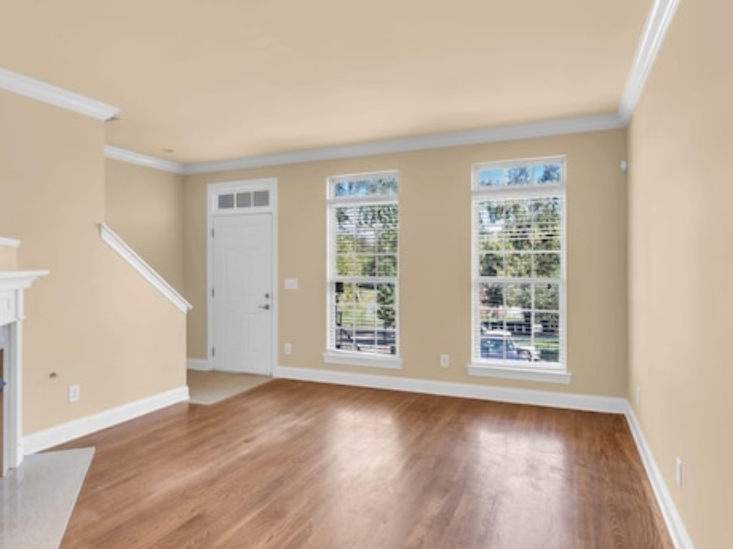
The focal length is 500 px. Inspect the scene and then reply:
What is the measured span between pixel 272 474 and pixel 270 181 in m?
3.79

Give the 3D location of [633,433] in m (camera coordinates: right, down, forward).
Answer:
(2.04, 1.22, 3.97)

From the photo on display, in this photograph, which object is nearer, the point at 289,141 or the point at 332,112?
the point at 332,112

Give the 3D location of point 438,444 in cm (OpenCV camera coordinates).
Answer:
(53, 126, 377)

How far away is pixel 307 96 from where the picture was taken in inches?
153

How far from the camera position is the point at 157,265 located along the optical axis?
610 cm

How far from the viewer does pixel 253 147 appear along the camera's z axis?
5556 millimetres

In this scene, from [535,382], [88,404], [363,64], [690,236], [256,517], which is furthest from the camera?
[535,382]

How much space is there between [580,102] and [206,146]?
12.2 ft

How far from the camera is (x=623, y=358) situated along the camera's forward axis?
15.1ft

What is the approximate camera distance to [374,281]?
561 centimetres

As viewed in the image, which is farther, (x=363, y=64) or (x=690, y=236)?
(x=363, y=64)

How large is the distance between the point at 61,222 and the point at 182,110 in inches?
52.4

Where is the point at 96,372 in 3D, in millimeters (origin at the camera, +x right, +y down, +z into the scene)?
(-2184, 794, 3960)

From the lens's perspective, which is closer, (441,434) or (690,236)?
(690,236)

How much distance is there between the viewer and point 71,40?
284cm

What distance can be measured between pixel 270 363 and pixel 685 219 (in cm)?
478

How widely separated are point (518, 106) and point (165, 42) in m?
2.80

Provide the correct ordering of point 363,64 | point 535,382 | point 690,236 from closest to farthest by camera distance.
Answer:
point 690,236 → point 363,64 → point 535,382

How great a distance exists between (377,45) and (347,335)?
11.4ft

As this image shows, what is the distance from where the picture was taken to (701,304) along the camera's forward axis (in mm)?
2023

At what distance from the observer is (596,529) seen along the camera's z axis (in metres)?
2.56

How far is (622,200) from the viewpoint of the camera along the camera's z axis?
4570 millimetres
